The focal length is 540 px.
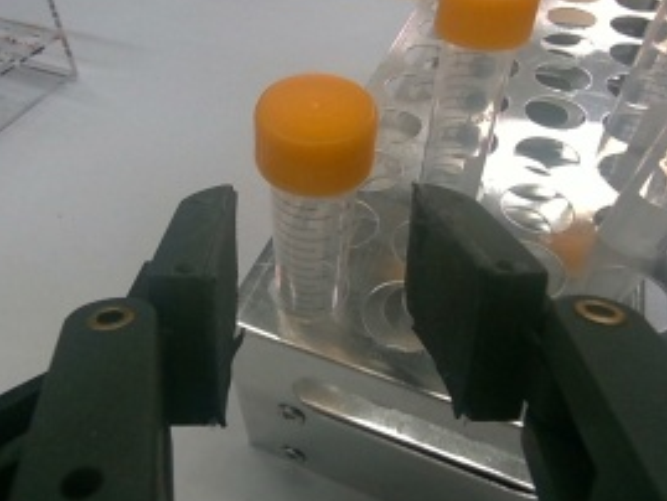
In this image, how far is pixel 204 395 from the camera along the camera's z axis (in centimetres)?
8.1

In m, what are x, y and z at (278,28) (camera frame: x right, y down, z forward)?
(-0.038, -0.155, 0.369)

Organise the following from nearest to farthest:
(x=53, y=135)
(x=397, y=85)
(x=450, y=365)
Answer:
(x=450, y=365) < (x=397, y=85) < (x=53, y=135)

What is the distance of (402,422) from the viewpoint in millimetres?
133

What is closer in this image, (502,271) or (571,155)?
(502,271)

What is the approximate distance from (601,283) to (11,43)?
0.332 meters

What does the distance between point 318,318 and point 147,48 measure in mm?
301

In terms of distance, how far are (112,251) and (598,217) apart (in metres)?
0.189

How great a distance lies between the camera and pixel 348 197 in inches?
3.73

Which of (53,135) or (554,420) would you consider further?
(53,135)

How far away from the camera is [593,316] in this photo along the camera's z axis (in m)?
0.076

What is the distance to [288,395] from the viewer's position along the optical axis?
0.140 meters

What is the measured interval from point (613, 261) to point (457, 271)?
0.070 m

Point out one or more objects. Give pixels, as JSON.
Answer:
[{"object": "metal wire rack", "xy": [556, 125]}]

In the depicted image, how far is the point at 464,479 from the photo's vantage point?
0.450 feet

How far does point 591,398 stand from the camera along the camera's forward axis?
6.5 cm

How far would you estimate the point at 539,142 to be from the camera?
169 millimetres

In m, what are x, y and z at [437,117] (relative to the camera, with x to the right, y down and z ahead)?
(0.026, -0.033, 0.136)
